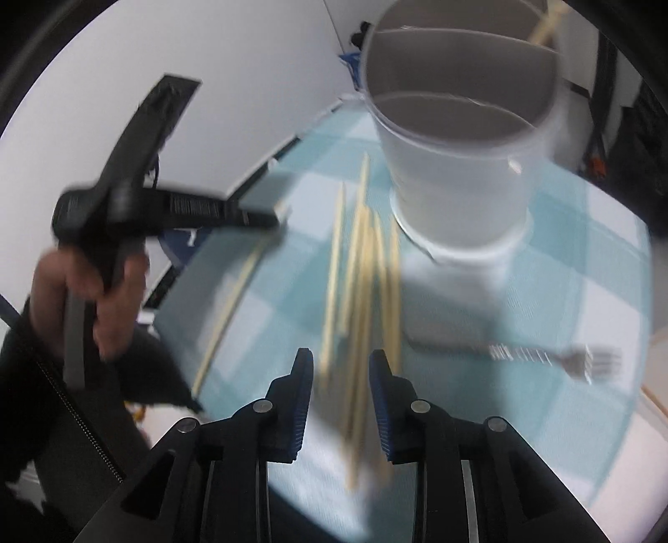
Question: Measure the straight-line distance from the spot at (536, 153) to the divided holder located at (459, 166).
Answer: 3.9 cm.

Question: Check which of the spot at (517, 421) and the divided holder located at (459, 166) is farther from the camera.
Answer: The spot at (517, 421).

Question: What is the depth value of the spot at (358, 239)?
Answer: 20.7 cm.

